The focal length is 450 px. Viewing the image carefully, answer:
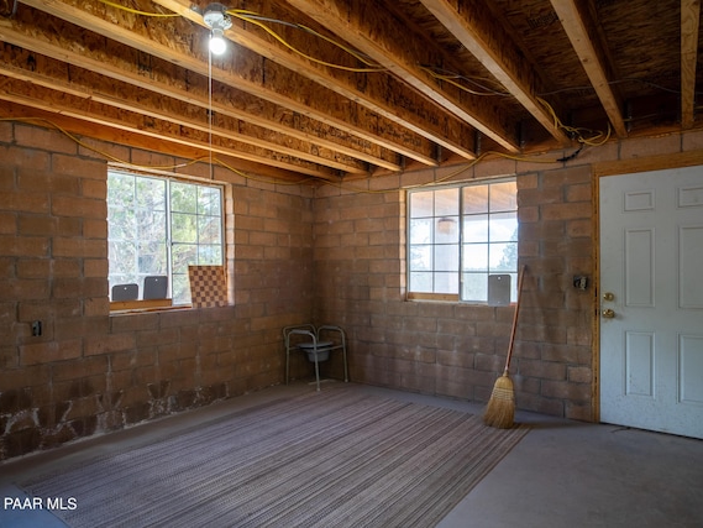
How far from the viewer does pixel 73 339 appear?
339cm

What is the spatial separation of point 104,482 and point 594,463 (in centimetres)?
314

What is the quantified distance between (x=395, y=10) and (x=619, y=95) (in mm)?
2173

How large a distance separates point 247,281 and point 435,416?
7.58 ft

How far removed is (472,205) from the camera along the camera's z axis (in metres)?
4.49

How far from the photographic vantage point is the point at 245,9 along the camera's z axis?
2.01m

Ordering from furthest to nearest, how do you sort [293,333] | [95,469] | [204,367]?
[293,333] > [204,367] > [95,469]

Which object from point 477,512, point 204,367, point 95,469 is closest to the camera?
point 477,512

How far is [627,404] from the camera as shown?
3641 mm

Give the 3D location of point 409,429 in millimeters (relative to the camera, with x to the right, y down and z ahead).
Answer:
(468, 1339, 3635)

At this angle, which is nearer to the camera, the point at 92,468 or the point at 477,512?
the point at 477,512

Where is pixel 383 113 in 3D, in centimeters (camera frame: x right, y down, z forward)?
(21, -100, 299)

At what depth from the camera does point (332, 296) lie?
212 inches

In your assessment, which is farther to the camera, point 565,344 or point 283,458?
point 565,344

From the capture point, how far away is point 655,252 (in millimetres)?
3528

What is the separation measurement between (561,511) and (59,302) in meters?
3.57

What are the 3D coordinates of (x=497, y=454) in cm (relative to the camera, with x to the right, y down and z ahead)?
(102, 133, 315)

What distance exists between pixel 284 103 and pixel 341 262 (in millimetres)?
2723

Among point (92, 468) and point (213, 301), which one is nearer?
point (92, 468)

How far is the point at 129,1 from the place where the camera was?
2003mm

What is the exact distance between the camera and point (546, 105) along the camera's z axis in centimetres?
314

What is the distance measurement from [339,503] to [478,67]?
2799mm

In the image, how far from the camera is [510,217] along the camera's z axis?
4280 millimetres
